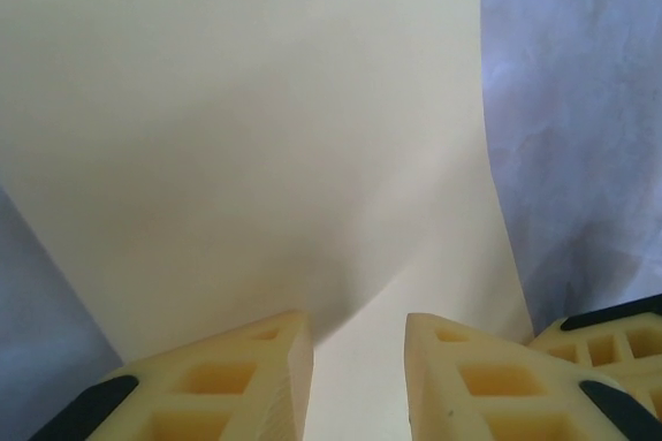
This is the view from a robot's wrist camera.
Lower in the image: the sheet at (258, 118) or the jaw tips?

the jaw tips

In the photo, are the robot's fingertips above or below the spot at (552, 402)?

above

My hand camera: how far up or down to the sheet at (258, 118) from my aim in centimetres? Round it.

4 up

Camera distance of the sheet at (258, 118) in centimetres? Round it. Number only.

8

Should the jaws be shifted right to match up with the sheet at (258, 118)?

no

